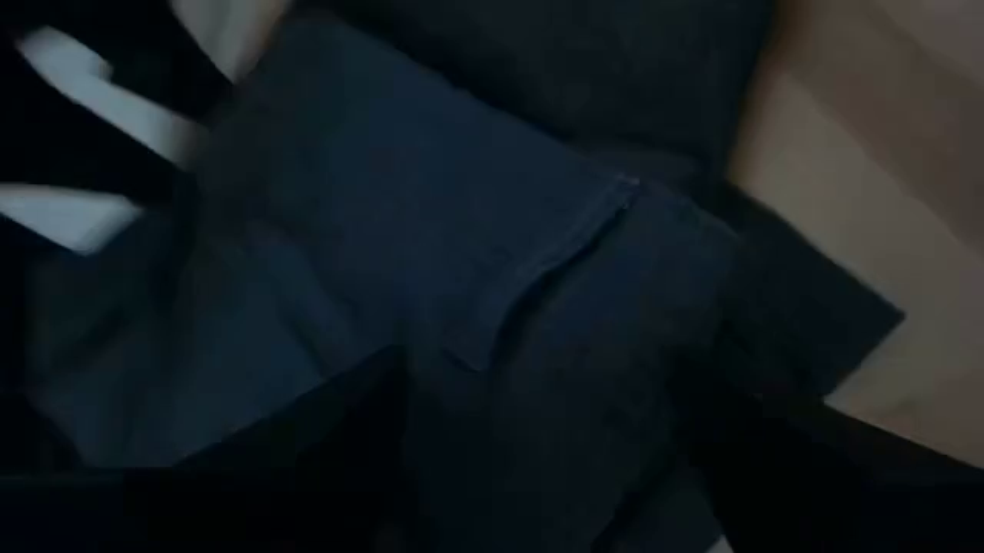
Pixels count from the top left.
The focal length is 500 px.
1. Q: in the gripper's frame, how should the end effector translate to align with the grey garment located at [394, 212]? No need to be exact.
Left by 42 millimetres, up by 20 millimetres.
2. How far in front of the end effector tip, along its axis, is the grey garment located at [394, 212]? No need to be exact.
Around 59 millimetres.
